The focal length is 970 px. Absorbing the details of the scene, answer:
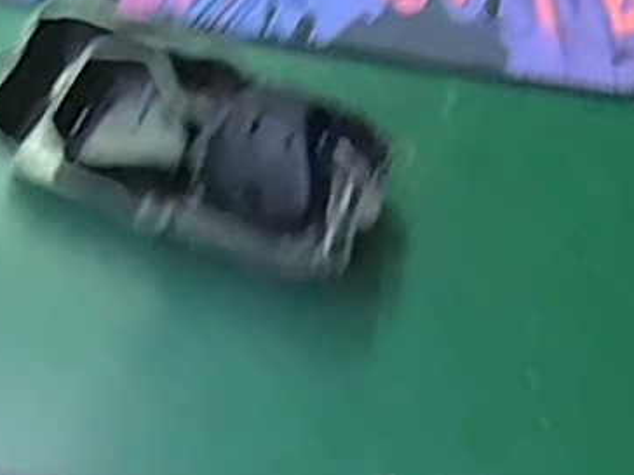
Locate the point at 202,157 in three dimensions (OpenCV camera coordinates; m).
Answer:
(-0.033, -0.023, 0.283)

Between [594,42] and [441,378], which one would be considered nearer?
[441,378]

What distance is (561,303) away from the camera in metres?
0.284

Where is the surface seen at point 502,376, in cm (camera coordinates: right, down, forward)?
(5.3, 4.0, 27.8)

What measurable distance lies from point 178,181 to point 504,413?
115 millimetres

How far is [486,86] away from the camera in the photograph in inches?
11.99

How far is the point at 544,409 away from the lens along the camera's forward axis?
276 mm

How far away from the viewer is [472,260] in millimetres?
286

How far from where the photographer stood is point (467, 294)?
0.931ft

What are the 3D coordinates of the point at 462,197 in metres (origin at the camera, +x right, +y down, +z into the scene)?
(0.044, -0.012, 0.291)

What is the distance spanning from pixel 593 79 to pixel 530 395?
0.341 ft

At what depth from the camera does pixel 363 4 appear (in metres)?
0.313

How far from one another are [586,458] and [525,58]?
12.4 centimetres

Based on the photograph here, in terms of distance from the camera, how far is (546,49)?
1.014 ft

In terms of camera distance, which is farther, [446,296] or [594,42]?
[594,42]

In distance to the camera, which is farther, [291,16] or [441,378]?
[291,16]

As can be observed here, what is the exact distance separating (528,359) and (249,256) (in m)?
0.085

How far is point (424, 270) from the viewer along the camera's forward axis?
0.285 metres

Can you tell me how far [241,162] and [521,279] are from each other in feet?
0.291

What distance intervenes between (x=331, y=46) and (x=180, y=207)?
2.86 inches

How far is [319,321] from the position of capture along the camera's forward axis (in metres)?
0.283
